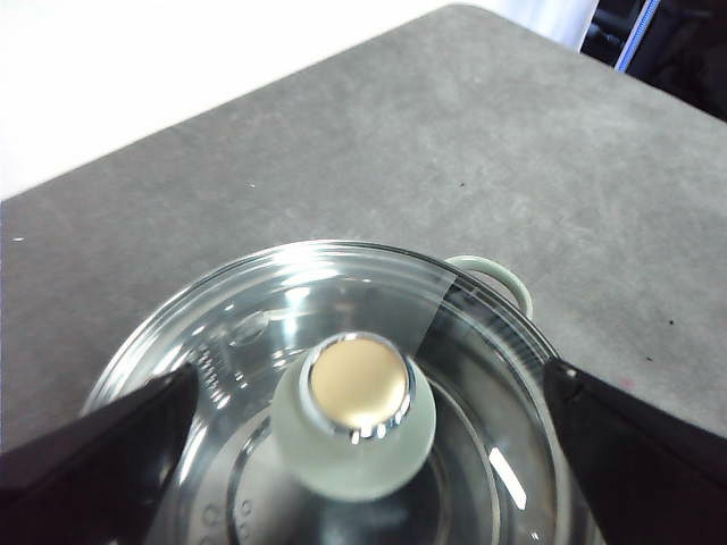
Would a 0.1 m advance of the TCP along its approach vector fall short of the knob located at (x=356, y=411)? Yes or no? No
